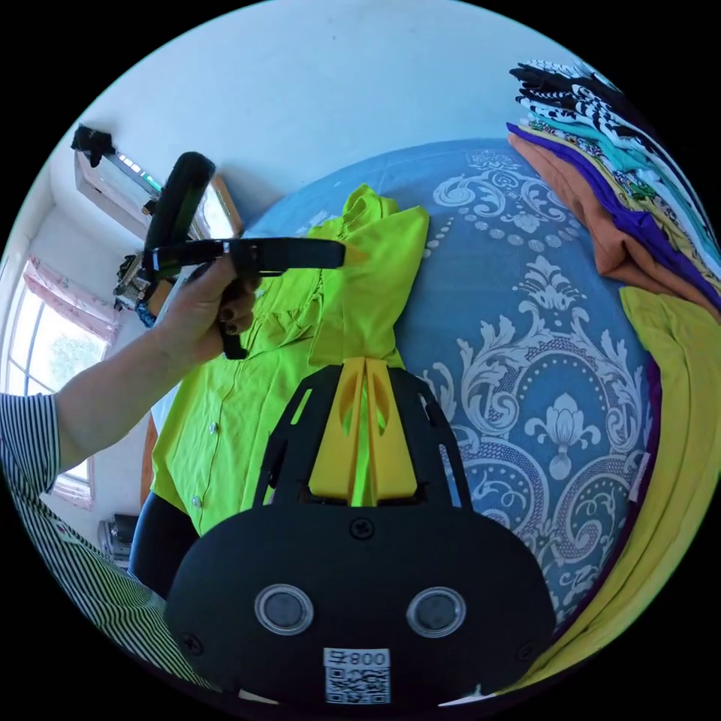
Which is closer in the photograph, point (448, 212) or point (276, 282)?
point (448, 212)

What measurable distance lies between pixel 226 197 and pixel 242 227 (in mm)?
236

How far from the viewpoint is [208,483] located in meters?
0.389

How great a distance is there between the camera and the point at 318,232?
523mm

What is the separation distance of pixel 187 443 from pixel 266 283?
0.562 metres

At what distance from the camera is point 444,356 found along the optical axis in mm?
263

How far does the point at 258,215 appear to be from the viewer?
3.491ft

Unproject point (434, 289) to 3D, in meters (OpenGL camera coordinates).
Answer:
(0.109, 0.121, -0.304)

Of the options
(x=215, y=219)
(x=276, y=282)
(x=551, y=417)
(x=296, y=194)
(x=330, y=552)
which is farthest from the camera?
(x=215, y=219)

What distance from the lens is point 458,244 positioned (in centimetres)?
31.4

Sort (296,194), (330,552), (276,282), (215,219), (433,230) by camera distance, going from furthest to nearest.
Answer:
(215,219), (296,194), (276,282), (433,230), (330,552)

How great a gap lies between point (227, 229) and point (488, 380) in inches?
64.69

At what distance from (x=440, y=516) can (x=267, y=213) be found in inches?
56.20

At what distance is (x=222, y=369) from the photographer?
0.528m

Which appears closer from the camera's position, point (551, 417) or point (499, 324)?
point (551, 417)

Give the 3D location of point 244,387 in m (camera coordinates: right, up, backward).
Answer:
(-0.271, -0.044, -0.436)

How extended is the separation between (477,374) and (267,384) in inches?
14.52

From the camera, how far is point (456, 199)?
357 mm

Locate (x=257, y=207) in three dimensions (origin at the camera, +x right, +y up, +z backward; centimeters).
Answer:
(-70.0, 105.2, -105.1)

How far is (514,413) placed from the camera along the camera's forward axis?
200 millimetres

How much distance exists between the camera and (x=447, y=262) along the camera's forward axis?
0.311m

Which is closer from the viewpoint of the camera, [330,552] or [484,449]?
[330,552]

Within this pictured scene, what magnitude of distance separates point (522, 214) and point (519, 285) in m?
0.196
